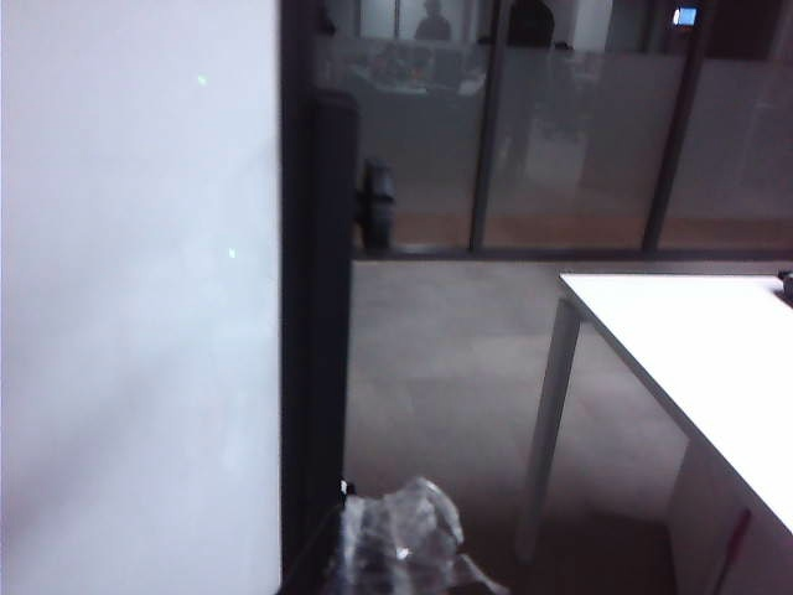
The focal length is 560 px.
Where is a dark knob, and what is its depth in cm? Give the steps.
Pixel: (374, 200)
Edges: (374, 252), (379, 162)
Apparent size = sqrt((379 - 374)^2 + (252 - 162)^2) = 90 px
Real size ≈ 4.4 cm
Distance from the camera = focal length * real size / apparent size = 560 * 4.4 / 90 = 27.4 cm
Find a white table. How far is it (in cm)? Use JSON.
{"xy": [694, 348], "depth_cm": 92.4}
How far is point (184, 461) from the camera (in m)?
0.331
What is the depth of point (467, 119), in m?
2.895
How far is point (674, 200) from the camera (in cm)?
321.5
